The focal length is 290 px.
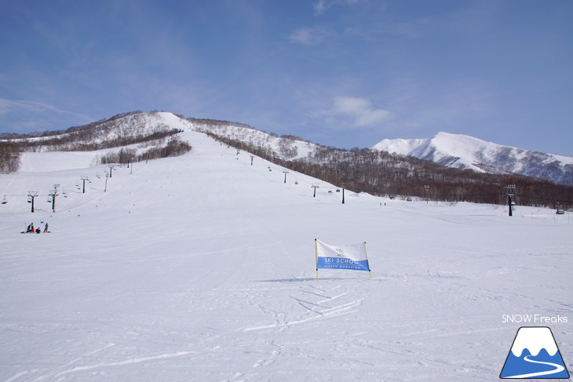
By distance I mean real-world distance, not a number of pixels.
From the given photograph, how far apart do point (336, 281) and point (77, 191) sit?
69194mm

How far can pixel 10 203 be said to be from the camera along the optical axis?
54.2 m

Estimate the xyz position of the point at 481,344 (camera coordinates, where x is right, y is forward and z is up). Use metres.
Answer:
(3.78, 5.64, -2.99)

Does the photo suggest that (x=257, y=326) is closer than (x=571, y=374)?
No

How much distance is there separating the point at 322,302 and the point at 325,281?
3034 millimetres

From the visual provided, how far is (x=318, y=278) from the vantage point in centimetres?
1208

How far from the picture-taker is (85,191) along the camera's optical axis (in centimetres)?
6319

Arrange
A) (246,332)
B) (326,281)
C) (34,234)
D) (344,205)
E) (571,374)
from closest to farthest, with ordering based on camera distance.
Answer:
(571,374) < (246,332) < (326,281) < (34,234) < (344,205)

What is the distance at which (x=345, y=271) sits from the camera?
13.9 meters

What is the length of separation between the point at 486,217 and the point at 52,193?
7817 cm

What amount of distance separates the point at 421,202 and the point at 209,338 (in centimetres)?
7986

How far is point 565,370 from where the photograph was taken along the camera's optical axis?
180 inches

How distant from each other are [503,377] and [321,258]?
7678 mm

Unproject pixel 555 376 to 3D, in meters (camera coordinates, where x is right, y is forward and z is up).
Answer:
(4.18, 4.52, -2.88)

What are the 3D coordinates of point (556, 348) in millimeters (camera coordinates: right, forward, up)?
(4662, 5012, -2720)

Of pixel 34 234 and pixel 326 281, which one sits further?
pixel 34 234

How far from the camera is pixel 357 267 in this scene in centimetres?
1177

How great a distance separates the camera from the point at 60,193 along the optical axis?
6012 centimetres

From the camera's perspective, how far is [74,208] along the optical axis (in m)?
50.1

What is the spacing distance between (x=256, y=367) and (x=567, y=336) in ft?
20.5

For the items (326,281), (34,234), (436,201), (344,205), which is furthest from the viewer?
(436,201)

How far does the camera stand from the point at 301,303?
8.82 metres

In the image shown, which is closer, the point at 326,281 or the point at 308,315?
the point at 308,315
